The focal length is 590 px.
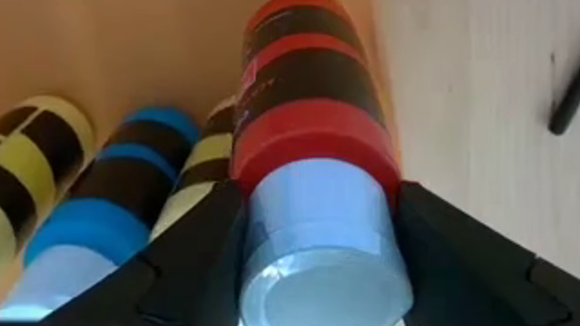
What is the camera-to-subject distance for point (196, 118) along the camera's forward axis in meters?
0.211

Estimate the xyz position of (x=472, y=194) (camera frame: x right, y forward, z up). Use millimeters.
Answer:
(66, 220, -11)

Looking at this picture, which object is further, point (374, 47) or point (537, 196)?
point (537, 196)

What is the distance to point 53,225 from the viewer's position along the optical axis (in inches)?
5.73

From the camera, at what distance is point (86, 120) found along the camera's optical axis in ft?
0.685

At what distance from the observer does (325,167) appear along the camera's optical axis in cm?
9.7

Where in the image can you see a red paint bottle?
(309, 118)

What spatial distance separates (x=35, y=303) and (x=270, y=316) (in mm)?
64

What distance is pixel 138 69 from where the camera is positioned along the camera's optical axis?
0.667 feet

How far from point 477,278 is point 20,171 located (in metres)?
0.140

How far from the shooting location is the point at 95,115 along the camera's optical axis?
0.213 m

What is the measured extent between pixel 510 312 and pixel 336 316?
0.031m

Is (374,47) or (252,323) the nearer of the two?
(252,323)

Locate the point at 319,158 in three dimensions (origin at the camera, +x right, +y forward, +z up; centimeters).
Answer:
(0.5, 9.9, 0.1)

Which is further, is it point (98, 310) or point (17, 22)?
point (17, 22)

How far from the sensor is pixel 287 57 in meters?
0.124

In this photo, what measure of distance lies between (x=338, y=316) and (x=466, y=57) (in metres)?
0.130

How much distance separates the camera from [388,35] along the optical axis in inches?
7.58
